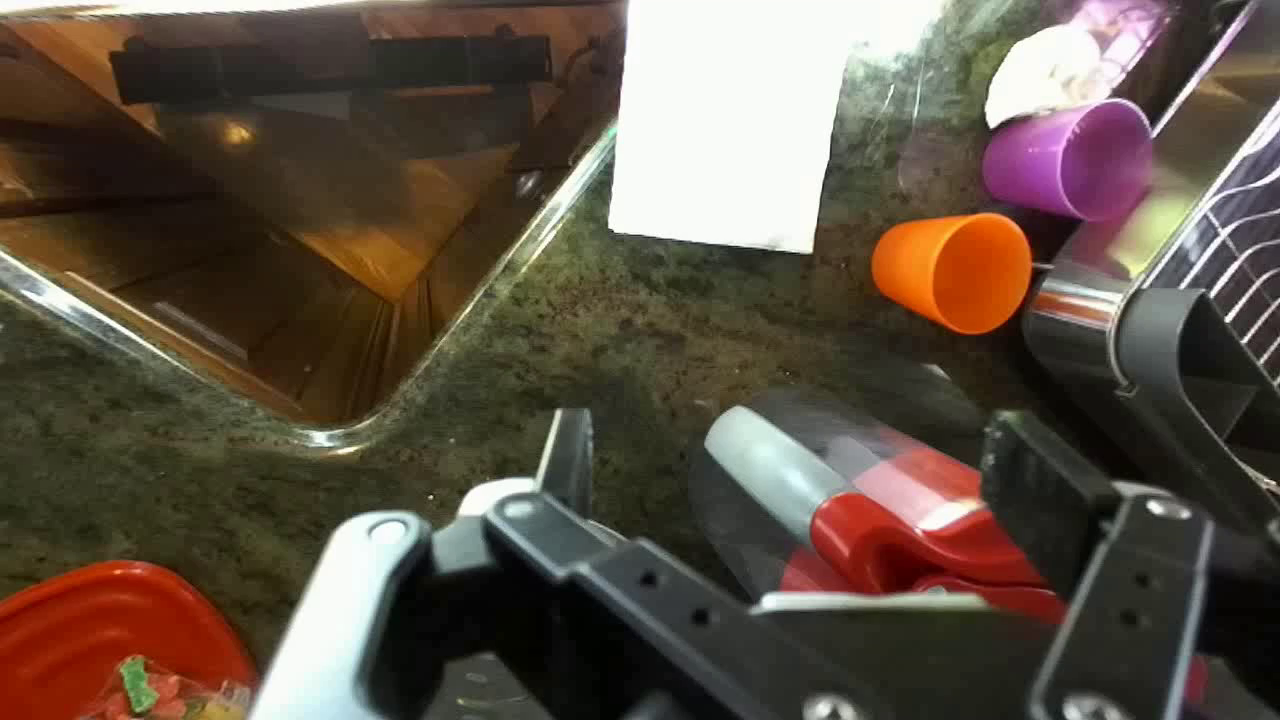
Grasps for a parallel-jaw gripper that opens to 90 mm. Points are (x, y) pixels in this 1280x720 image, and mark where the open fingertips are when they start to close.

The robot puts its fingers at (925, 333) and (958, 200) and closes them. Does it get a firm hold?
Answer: Yes

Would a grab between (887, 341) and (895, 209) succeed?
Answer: No

